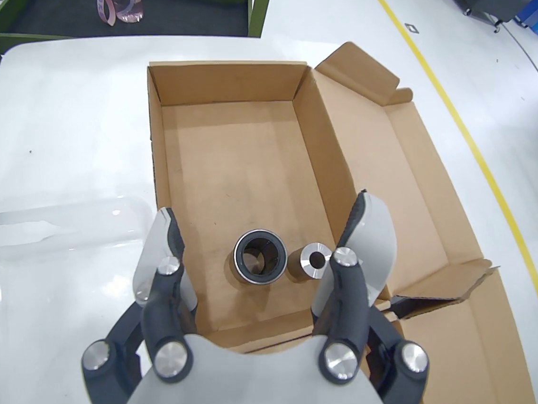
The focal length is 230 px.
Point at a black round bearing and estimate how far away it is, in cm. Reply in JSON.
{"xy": [262, 245], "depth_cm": 23.8}
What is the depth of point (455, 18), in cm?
209.1
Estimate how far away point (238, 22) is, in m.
0.672
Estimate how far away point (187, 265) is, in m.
0.260
